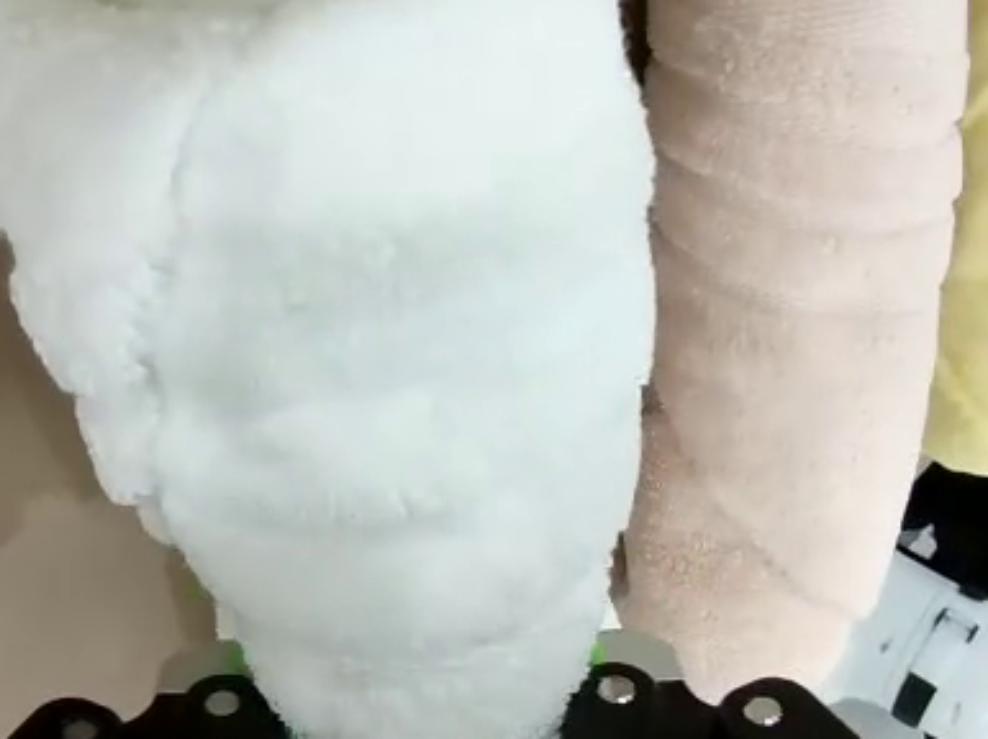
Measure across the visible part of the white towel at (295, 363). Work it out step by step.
Actual size ≈ 5.8 cm
Edges: (77, 403), (653, 299)
Size in pixels = √((653 − 77)² + (403 − 299)²) = 585 px
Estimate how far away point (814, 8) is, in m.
0.165
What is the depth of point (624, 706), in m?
0.102
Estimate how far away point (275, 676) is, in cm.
10.0
